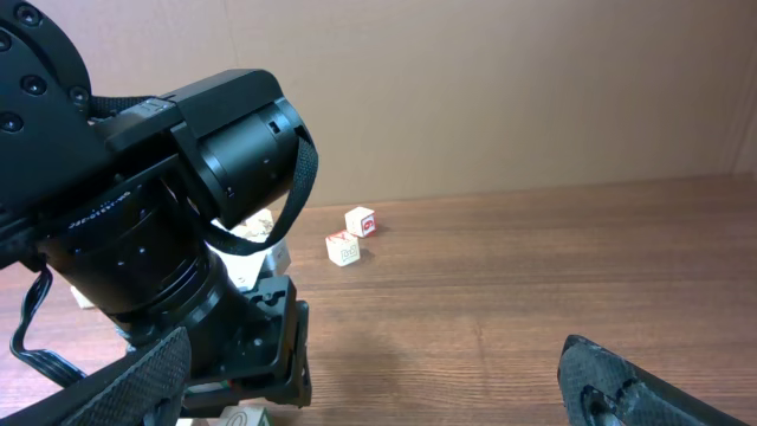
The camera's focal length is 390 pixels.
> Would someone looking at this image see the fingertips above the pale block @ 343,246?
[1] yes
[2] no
2
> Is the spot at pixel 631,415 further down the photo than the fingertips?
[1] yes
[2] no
1
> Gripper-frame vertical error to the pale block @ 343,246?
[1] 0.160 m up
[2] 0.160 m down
2
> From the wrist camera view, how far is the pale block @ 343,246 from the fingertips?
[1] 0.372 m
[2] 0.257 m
1
